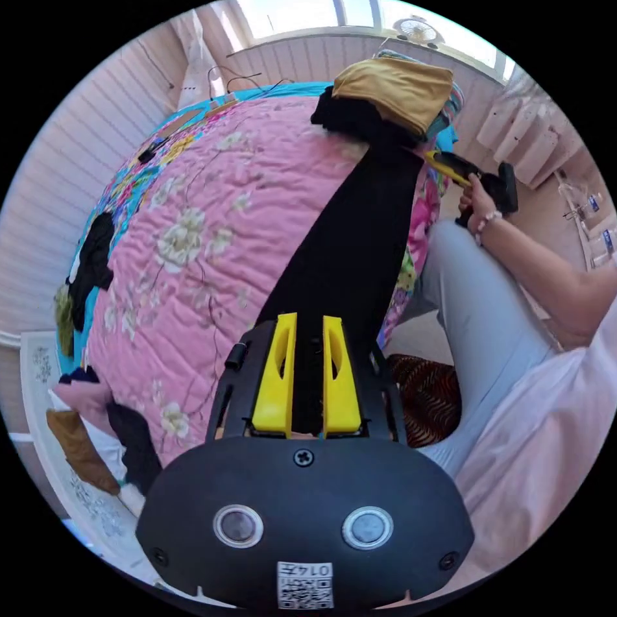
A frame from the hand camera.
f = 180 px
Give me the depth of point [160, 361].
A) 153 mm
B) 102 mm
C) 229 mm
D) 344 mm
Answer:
D
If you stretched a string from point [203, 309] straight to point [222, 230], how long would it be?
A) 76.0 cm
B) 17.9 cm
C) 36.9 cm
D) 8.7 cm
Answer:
B
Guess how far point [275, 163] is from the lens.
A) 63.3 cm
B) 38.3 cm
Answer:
B
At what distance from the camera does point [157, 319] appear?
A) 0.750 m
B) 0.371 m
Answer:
B
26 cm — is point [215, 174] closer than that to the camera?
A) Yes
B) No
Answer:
B
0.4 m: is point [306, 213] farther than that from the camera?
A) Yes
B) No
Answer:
B
